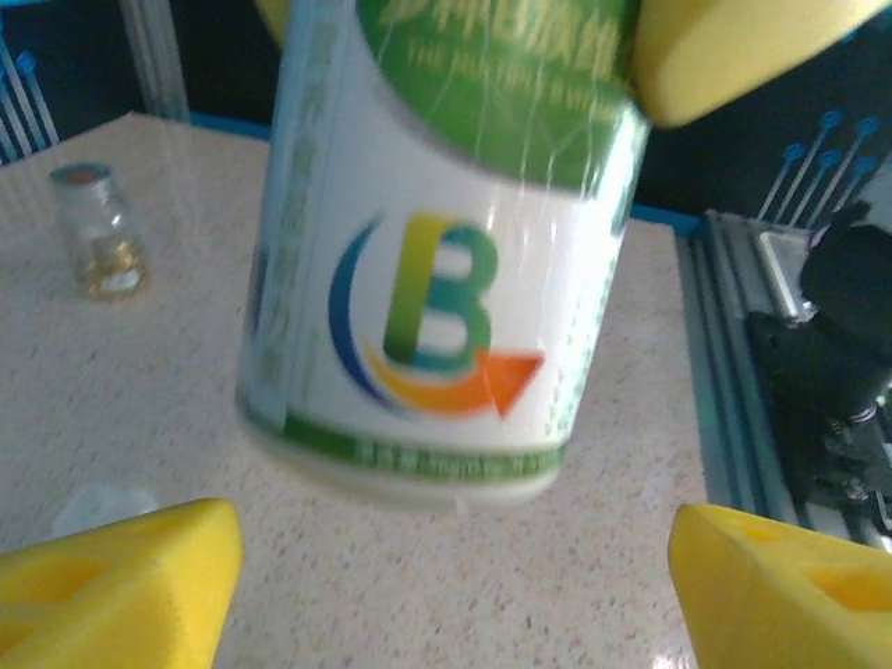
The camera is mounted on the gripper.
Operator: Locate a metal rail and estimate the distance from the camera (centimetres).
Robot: x=747, y=365, 44 centimeters
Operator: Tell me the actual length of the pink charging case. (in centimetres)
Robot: I'd need a view that shows the pink charging case, and this one doesn't.
